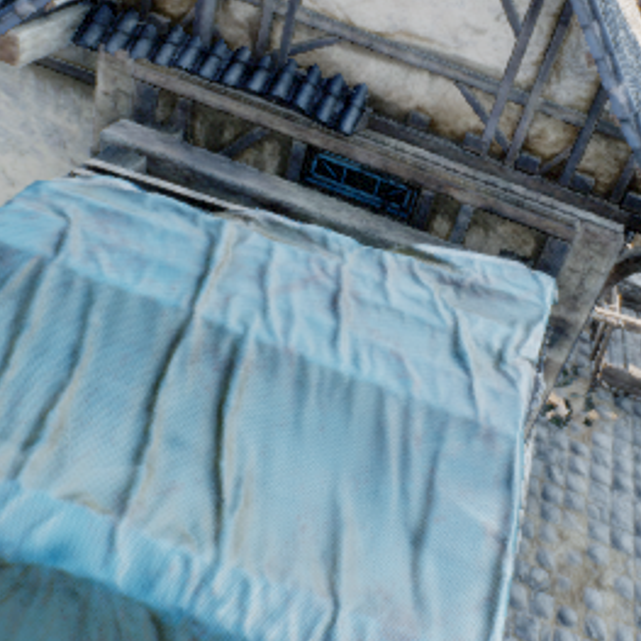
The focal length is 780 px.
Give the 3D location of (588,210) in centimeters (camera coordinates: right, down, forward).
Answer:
(197, -80, 543)

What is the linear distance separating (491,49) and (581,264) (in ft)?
5.54

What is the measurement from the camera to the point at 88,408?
390 cm

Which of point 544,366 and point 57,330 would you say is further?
point 544,366

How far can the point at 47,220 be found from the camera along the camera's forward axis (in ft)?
15.1

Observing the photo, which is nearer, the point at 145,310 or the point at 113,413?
the point at 113,413

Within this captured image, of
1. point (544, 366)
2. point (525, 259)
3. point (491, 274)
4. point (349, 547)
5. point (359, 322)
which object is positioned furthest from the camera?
point (544, 366)

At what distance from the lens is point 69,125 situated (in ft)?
22.6

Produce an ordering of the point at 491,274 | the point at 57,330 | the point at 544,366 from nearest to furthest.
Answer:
the point at 57,330 → the point at 491,274 → the point at 544,366

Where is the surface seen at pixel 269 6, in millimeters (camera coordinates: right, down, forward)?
(-353, -2230, 5379)

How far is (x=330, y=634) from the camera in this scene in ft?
10.3

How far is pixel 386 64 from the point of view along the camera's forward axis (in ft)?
17.6

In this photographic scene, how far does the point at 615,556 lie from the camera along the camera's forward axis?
7.56m

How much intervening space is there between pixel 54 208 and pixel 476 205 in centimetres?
269

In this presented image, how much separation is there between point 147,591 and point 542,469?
19.2 feet

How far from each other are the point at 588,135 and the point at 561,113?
25 centimetres

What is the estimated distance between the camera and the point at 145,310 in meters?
4.28

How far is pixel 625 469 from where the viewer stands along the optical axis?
8.42m

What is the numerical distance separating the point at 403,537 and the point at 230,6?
3.86 m

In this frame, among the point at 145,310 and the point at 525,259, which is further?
the point at 525,259

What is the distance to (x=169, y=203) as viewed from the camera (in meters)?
4.97

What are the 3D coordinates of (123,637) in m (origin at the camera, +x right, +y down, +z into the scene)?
(-0.68, 1.12, 3.24)

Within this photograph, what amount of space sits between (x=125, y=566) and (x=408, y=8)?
3761mm
